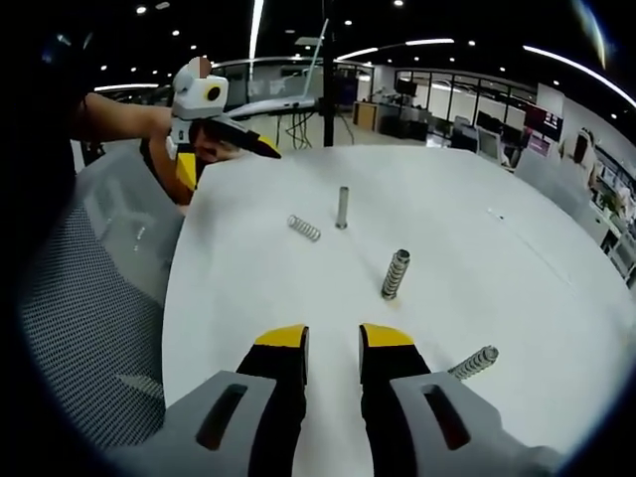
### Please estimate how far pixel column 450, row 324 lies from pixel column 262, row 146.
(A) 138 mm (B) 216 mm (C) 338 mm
C

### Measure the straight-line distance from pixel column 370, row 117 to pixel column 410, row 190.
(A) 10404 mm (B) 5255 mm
B

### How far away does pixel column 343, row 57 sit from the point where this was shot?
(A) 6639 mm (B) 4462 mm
B

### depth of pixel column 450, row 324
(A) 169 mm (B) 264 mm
A

